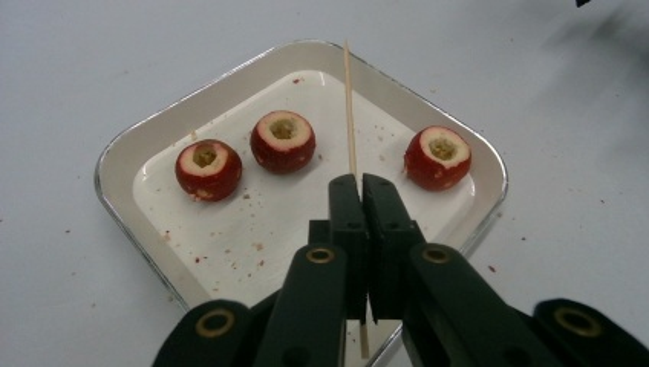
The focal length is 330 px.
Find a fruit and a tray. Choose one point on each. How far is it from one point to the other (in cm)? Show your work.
Fruit: at (438, 152), depth ≈ 15.7 cm
Tray: at (218, 248), depth ≈ 14.6 cm
Offset across the image ≈ 11.0 cm
Depth offset = 15.7 - 14.6 = 1.1 cm
Distance = sqrt(offset across the image^2 + depth offset^2) = sqrt(11.0^2 + 1.1^2) = 11.1 cm
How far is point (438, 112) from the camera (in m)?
0.175
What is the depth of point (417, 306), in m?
0.068
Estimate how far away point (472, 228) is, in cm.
14.5
